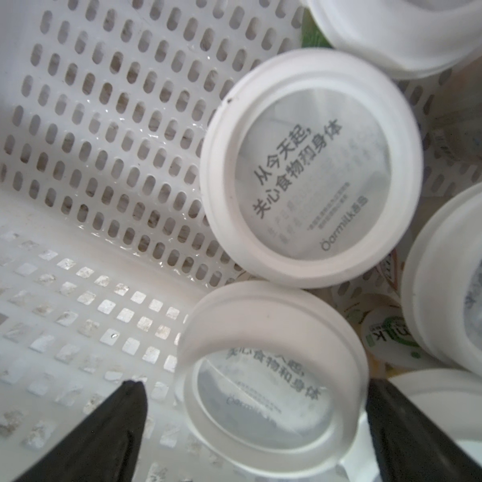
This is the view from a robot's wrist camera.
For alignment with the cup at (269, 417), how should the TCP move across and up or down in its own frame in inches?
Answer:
right by 0.2 in; down by 0.4 in
